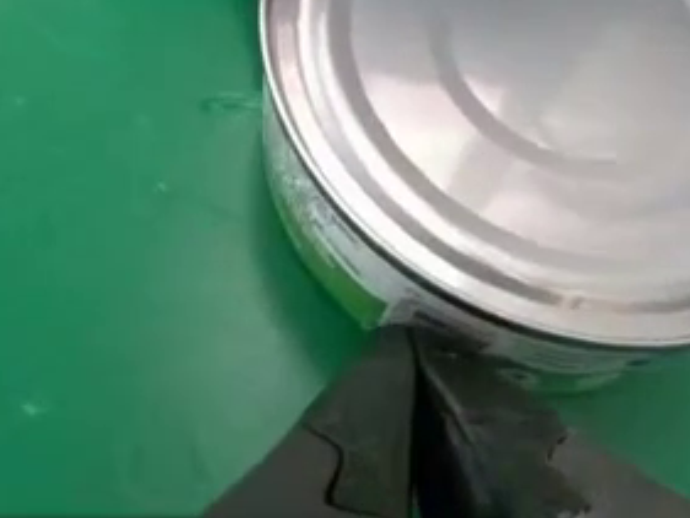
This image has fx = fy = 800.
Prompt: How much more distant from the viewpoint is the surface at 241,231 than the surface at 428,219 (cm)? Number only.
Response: 3.4

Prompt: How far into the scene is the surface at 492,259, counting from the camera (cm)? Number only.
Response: 9.0

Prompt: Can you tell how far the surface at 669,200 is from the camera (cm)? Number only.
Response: 9.5

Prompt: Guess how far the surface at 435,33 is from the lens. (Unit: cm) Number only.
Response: 10.0

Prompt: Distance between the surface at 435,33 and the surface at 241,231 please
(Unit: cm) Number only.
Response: 4.5

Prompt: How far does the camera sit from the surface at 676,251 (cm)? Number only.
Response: 9.3

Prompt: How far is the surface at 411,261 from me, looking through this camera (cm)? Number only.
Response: 8.9

